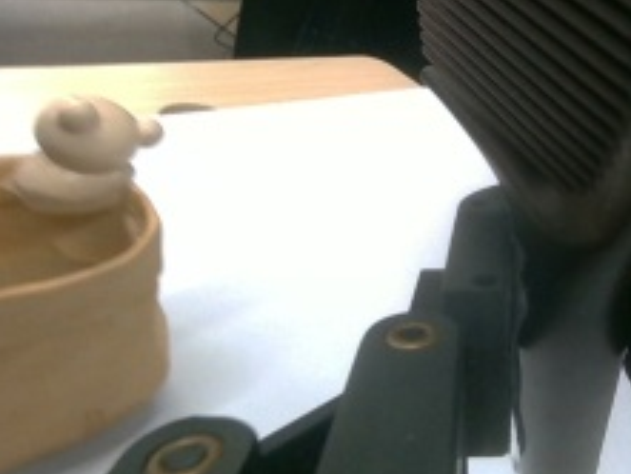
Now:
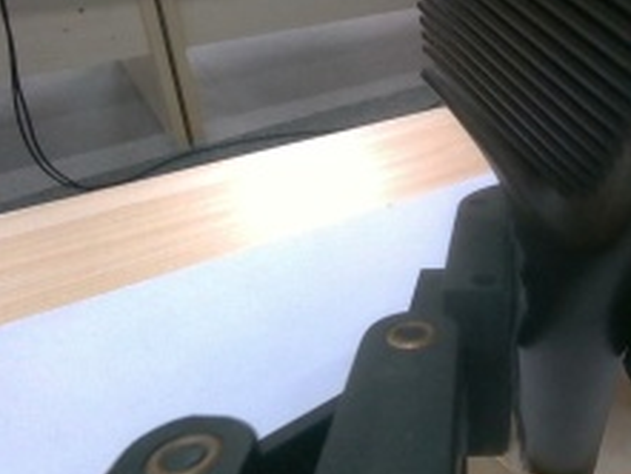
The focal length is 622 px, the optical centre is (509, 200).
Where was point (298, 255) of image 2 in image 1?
out of view
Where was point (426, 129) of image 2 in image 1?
[15, 84]
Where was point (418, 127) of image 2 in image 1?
[4, 80]
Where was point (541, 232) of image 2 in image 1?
on the gripper
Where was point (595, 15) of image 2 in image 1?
on the gripper
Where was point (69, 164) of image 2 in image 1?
out of view
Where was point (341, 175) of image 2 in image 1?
out of view
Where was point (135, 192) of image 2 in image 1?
out of view
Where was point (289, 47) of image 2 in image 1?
out of view
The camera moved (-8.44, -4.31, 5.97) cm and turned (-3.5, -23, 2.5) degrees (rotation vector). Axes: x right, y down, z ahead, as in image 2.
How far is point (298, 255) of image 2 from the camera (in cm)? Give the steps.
Same point in image 1: out of view, so can't triangulate
Depth by eye ~ 27.9 cm
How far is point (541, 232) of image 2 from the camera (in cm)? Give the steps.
Same point in image 1: it moves with the camera, so can't triangulate
Depth by eye ~ 8.4 cm
